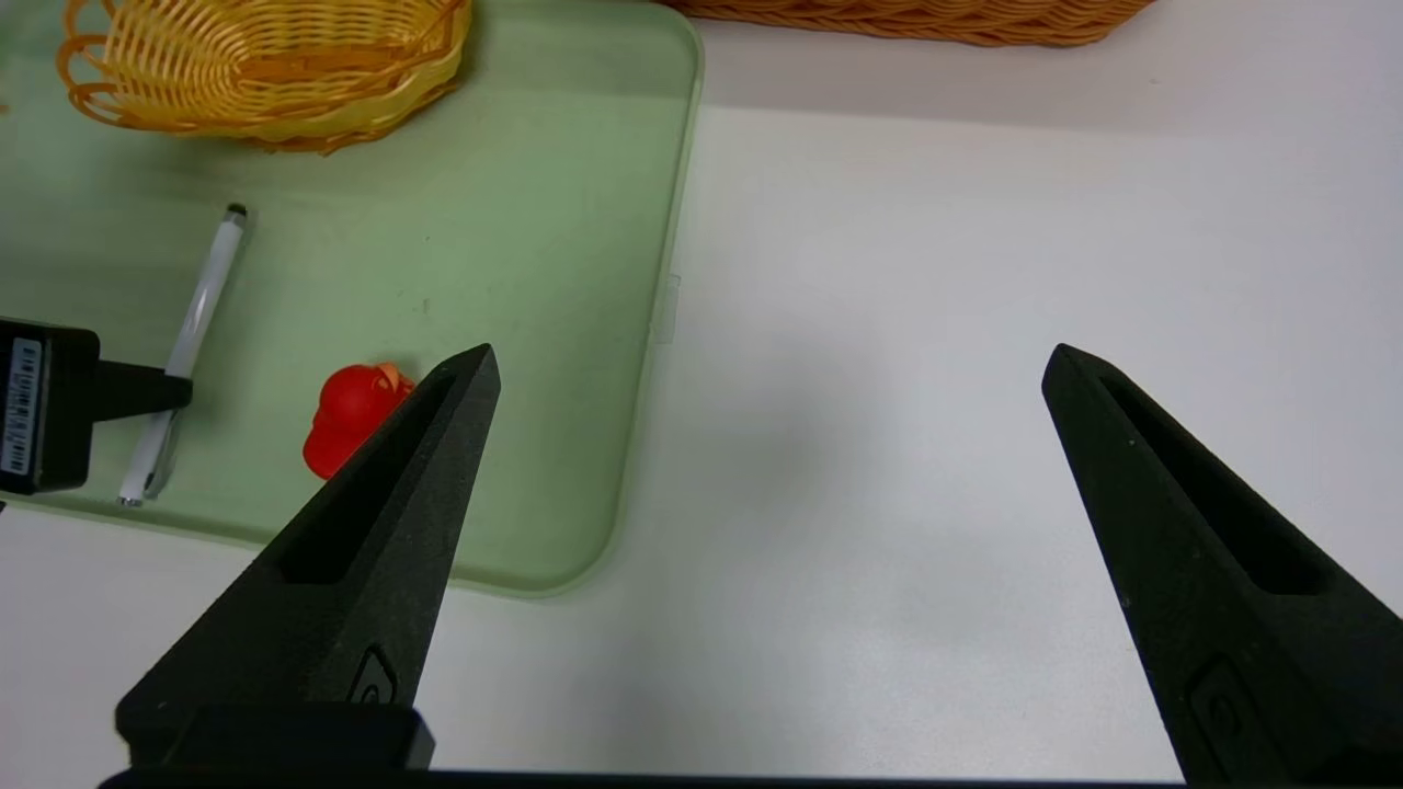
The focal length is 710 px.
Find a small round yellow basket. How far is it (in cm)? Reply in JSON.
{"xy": [299, 75], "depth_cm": 33.5}
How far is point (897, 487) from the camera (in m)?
0.274
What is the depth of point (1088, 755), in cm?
24.4
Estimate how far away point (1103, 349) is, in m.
0.277
